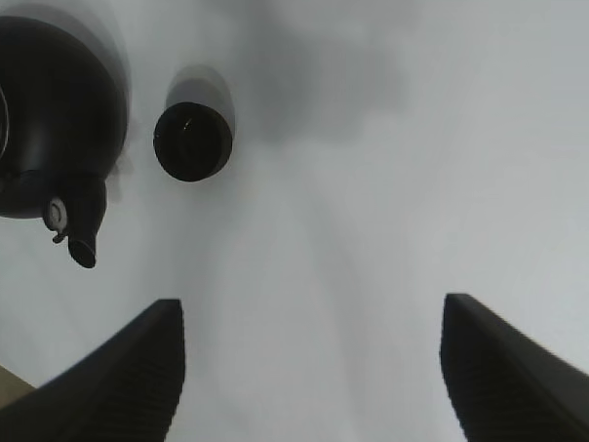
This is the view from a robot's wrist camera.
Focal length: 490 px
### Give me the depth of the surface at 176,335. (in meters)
Approximately 0.113m.

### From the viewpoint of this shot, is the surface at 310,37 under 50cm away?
Yes

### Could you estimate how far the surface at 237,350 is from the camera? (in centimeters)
The depth is 35.9cm.

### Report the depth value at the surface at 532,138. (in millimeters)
I'd say 282mm.

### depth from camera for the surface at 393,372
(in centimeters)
Its depth is about 32.9cm.

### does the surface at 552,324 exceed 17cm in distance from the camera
Yes

